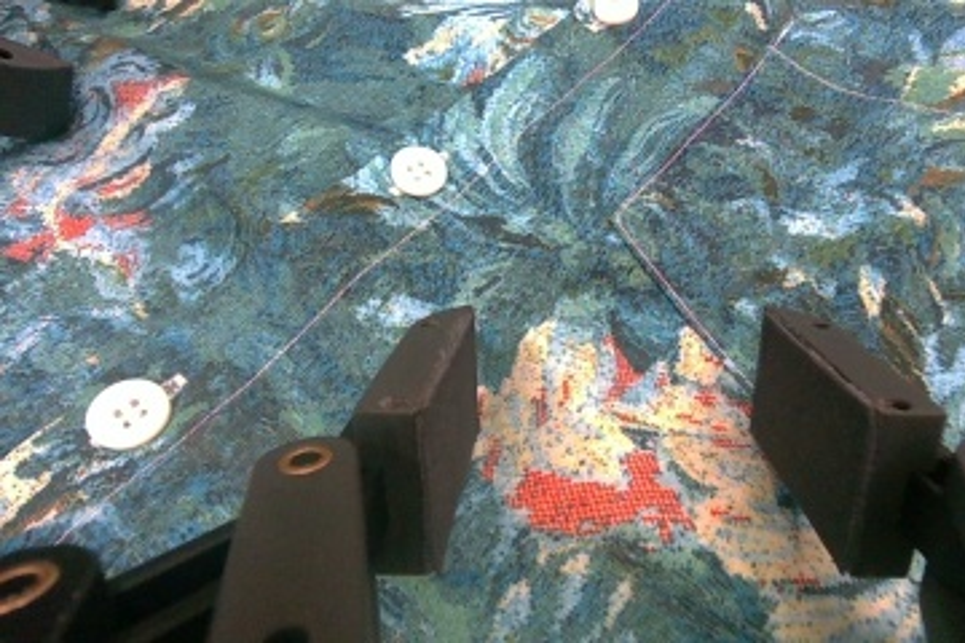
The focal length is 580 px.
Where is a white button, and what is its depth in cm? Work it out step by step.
Position in the image: (127, 411)
Edge pixels: (87, 415), (170, 415)
Apparent span = 170 − 87 = 83 px
Physical span ≈ 1.5 cm
Depth = focal length × physical span / apparent span = 580 × 1.5 / 83 = 10.5 cm
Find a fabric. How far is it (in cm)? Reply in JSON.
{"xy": [853, 162], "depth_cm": 14.1}
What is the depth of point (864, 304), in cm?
12.0
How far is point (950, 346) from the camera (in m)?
0.116
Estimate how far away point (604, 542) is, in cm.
9.7
